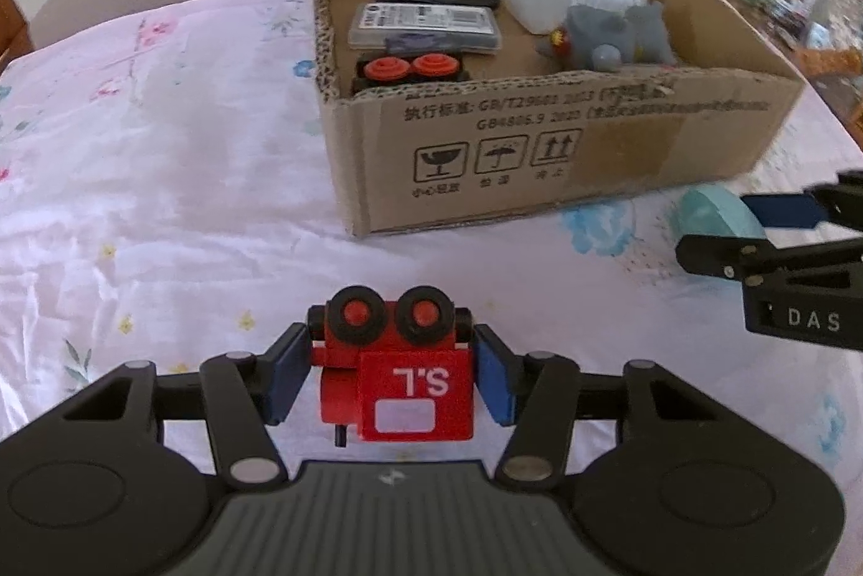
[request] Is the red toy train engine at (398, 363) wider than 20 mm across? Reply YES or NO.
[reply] YES.
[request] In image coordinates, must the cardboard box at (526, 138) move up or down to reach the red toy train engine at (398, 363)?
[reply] down
